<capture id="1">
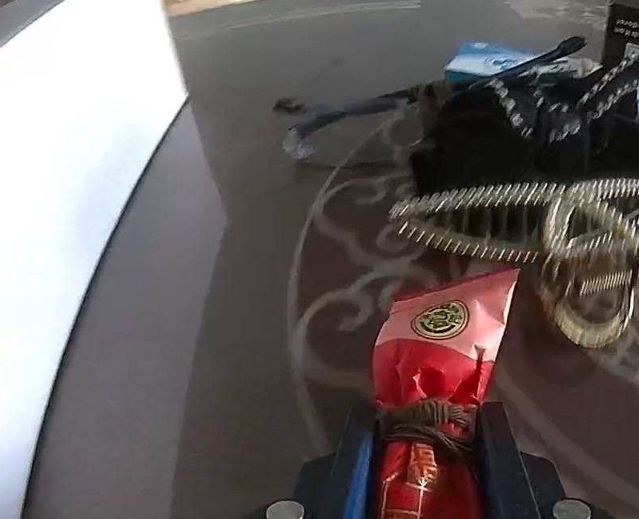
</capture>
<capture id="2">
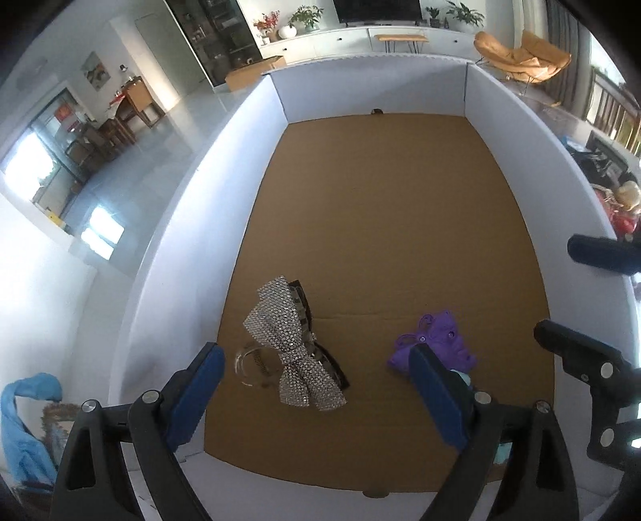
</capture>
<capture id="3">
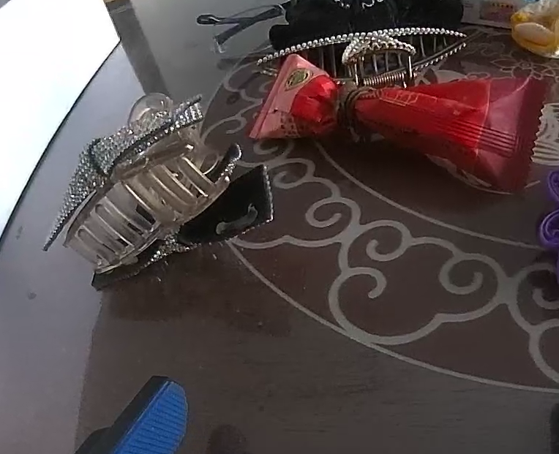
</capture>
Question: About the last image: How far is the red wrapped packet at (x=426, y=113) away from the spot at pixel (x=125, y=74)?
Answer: 24.7 centimeters

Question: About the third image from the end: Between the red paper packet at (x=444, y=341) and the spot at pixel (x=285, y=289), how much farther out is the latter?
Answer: 5.4 centimeters.

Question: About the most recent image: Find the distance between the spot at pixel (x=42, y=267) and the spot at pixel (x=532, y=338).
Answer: The distance is about 20.5 centimeters.

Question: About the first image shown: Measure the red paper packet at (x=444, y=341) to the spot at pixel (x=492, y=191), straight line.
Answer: They're about 5.6 centimeters apart.

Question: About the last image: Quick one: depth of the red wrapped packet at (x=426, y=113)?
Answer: Around 14.7 centimeters.

